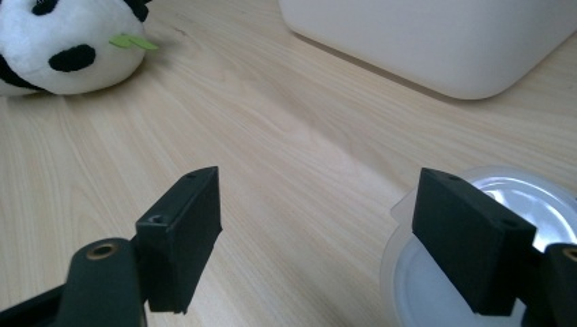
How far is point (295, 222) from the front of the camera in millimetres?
184

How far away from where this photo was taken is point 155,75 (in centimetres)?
34.2

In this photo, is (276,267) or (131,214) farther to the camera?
(131,214)

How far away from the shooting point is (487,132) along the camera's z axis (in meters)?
0.196

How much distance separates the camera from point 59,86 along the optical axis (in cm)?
30.0

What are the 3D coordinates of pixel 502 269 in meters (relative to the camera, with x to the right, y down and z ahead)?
(0.048, 0.024, 0.066)

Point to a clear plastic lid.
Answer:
[437,273]

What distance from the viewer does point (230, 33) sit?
14.69 inches

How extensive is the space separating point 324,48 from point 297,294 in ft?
0.793

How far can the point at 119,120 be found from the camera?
0.298m

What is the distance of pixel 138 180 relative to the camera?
0.237 meters

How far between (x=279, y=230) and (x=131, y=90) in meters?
0.260

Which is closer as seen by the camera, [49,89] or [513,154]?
[513,154]

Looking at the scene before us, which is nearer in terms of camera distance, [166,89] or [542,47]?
[542,47]

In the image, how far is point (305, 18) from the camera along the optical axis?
0.953 ft

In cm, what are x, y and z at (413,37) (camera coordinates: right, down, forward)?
(8.8, -8.9, 20.5)

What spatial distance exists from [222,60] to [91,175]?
0.177m

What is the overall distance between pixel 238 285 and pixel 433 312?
0.337 ft
